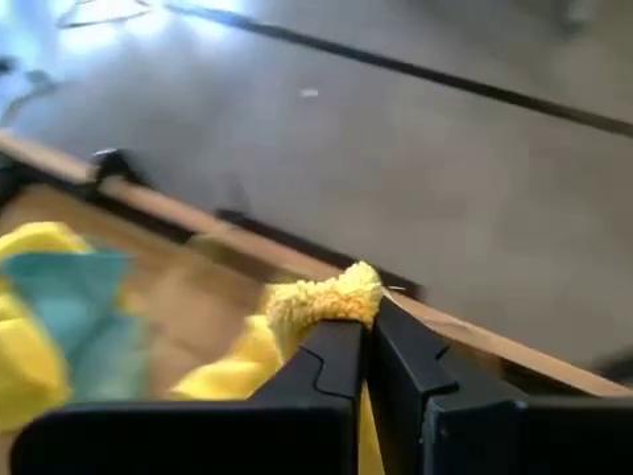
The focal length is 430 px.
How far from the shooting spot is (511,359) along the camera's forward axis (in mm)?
382

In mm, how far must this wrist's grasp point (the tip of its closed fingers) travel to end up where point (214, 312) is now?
357

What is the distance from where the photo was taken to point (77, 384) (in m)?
0.384

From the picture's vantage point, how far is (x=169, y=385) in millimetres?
408

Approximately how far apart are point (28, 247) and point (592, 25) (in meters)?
2.284

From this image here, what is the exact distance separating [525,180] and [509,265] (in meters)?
0.353

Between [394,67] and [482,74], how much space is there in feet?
1.184

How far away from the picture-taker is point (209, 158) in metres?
1.645

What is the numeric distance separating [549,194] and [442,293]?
0.544 m

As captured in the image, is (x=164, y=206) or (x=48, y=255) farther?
(x=164, y=206)

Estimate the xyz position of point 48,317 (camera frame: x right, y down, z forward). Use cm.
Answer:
(-24.5, 7.3, 39.4)

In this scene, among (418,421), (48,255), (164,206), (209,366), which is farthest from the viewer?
(164,206)

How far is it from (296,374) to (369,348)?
27 mm

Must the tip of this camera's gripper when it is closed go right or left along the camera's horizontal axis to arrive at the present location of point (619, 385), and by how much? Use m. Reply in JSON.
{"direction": "right", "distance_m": 0.255}

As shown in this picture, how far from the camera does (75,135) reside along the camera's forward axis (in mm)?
1748

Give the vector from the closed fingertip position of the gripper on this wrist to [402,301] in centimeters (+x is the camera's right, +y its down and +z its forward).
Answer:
(7.3, 4.4, 31.4)

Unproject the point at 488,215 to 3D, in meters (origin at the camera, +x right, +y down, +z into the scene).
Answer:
(0.584, -0.073, 1.436)

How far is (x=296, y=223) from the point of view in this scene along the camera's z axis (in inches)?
58.32

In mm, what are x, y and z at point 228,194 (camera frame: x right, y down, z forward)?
(-316, -155, 1560)

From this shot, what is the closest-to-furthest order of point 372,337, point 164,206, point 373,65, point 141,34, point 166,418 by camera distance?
point 166,418 < point 372,337 < point 164,206 < point 373,65 < point 141,34

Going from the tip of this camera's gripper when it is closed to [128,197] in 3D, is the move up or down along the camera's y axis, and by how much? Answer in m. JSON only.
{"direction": "up", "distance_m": 0.065}

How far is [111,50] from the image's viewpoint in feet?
6.519

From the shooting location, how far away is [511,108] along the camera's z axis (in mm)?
1656

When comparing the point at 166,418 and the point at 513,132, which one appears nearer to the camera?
the point at 166,418

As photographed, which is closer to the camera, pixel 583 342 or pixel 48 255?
pixel 48 255

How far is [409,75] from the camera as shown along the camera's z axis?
178.6 cm

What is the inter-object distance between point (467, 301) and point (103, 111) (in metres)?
1.615
